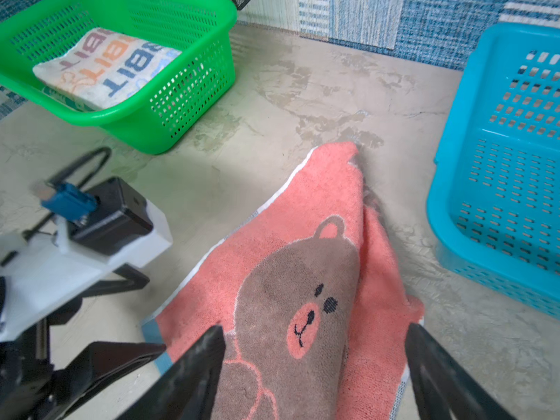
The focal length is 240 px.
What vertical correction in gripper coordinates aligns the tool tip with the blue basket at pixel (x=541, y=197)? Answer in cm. The TCP, moving up or down in the tool frame to center on the blue basket at pixel (x=541, y=197), needs to go 2.2cm down.
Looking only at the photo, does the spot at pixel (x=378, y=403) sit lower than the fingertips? Yes.
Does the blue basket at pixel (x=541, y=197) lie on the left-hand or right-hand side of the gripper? Right, that's it.
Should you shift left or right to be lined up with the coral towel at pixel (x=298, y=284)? Hmm, left.
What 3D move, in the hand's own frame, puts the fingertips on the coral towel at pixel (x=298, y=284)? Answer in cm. In the end effector's own frame, reaching the coral towel at pixel (x=298, y=284) takes a move of 1.4cm to the left, 8.3cm down and 11.6cm forward.
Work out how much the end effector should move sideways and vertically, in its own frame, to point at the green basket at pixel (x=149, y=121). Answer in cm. It's 20.1cm to the left and 4.5cm up in the gripper's frame.
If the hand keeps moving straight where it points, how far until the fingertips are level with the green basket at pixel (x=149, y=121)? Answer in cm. Around 24.5cm to go.
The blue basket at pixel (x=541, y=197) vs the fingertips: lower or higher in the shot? In the shot, the blue basket at pixel (x=541, y=197) appears higher than the fingertips.
